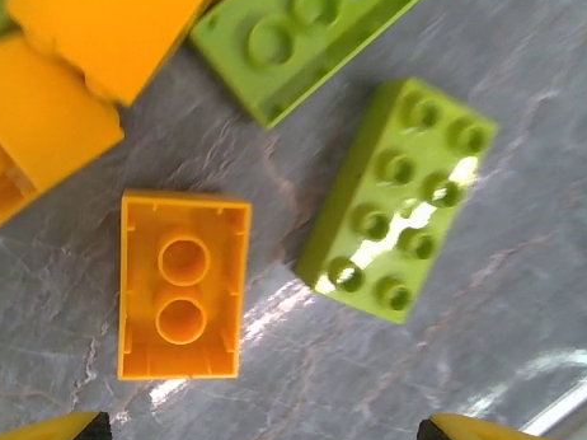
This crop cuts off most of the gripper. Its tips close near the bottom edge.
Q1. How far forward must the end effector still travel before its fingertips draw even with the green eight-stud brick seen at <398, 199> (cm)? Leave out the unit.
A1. 6.2

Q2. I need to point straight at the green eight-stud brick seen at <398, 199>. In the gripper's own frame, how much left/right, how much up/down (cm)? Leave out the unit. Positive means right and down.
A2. (3.7, -2.4)

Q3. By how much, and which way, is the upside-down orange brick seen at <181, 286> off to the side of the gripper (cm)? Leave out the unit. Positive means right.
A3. -2.2

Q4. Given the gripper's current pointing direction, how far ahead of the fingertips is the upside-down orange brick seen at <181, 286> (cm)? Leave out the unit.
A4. 4.3

